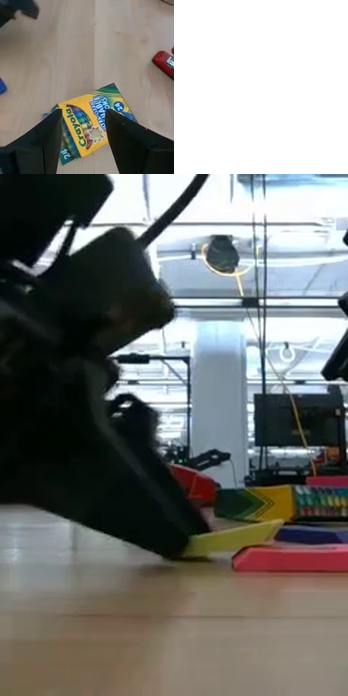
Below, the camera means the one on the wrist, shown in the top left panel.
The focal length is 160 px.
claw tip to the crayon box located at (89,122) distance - 10 centimeters
